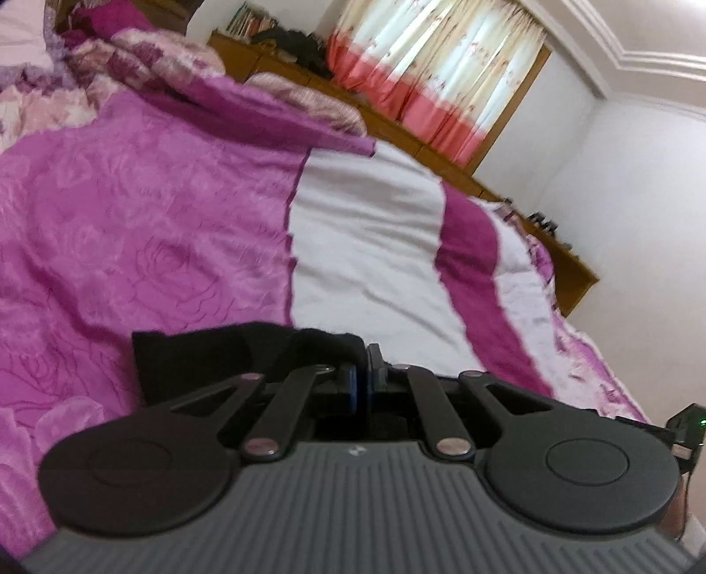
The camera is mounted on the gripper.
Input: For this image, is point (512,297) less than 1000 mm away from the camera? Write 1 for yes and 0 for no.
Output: 1
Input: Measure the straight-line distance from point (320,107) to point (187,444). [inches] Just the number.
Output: 32.2
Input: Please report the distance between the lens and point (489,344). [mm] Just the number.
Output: 493
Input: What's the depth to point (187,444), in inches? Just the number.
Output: 2.2
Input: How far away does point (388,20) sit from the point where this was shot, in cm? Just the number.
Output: 201.1
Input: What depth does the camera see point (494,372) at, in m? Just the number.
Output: 0.436
